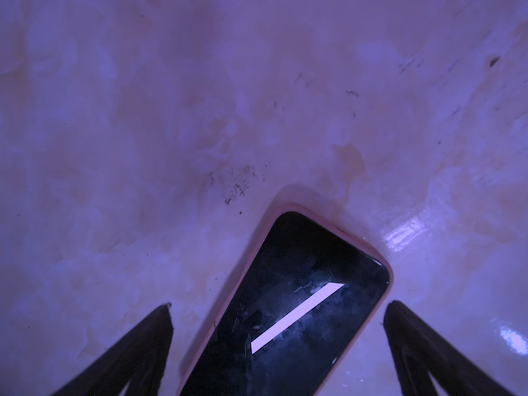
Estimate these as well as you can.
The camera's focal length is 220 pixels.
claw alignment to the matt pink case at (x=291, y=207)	9 millimeters right, 21 millimeters up
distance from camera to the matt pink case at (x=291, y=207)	127 millimeters
